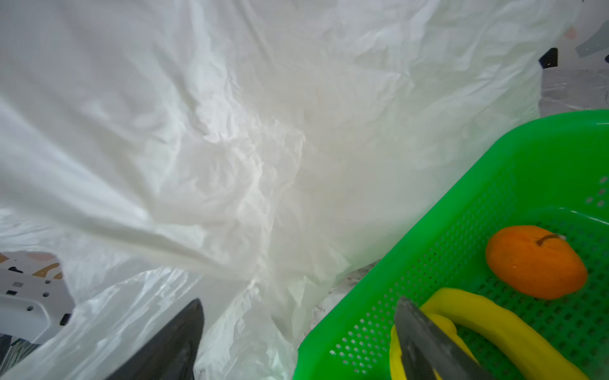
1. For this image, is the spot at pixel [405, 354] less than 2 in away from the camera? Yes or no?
no
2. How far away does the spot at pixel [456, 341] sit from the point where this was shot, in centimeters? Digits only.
17.2
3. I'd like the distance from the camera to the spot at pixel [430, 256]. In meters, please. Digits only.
0.199
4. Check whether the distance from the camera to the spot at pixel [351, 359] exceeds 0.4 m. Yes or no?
no
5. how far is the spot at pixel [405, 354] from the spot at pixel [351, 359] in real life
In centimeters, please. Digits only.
14.4
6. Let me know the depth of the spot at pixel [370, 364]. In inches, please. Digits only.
8.3
